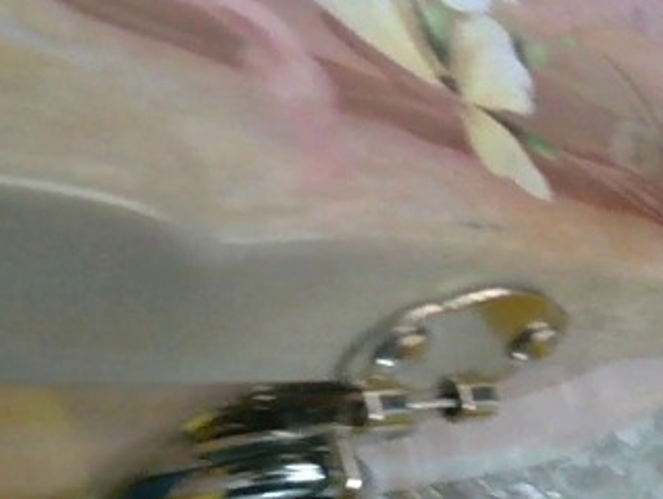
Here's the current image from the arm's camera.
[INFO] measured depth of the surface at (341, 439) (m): 0.081
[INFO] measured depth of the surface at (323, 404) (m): 0.077
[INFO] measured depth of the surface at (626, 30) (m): 0.098
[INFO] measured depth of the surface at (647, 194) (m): 0.081
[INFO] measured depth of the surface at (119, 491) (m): 0.089
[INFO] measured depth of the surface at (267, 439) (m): 0.078
